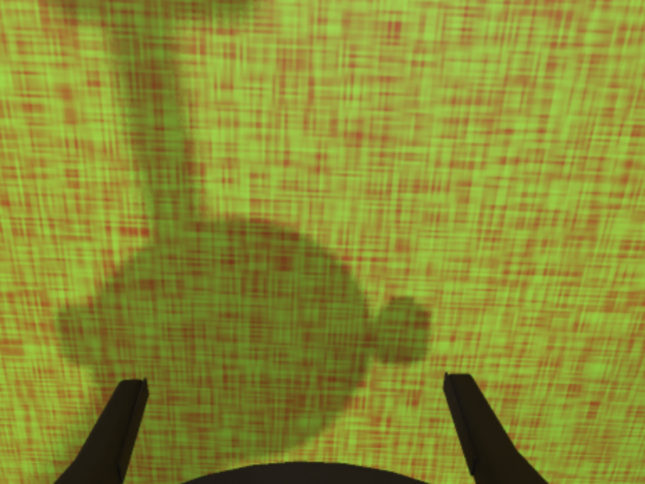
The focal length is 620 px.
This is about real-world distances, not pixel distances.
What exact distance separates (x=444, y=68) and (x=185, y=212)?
3.55 inches

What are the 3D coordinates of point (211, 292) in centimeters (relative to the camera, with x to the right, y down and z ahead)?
(-3.7, 1.7, 20.9)

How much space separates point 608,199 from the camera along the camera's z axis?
19.7 cm

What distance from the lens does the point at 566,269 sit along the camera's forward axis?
8.18 inches

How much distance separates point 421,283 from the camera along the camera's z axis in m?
0.21

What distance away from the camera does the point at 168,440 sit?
237mm

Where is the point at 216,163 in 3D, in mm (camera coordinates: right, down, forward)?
(-33, -24, 189)

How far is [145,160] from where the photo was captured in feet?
0.62

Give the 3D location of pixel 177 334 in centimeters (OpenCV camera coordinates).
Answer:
(-5.1, 3.2, 21.6)

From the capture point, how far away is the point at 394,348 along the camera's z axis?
220 mm

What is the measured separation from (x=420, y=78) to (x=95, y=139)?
0.324 feet

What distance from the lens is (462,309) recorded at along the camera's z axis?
21.4 cm

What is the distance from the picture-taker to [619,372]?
0.23 meters

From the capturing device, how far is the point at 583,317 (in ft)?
0.71
